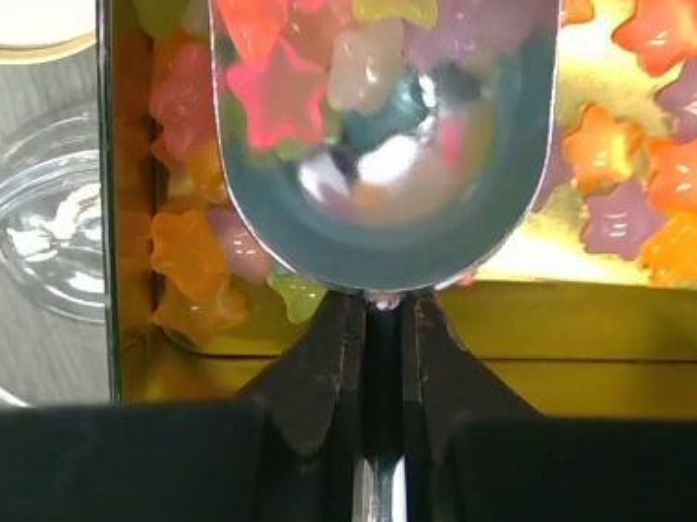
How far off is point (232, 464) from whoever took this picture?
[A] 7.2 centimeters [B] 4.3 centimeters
[B]
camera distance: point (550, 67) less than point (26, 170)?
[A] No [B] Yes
[B]
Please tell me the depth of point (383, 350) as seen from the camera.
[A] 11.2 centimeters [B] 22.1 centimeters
[A]
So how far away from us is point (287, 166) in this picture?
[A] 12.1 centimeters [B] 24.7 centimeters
[A]
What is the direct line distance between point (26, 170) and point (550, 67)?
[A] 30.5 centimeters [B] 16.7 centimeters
[B]
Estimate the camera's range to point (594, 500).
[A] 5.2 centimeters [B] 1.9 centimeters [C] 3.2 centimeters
[C]
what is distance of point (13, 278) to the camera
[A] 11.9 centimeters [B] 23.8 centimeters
[B]
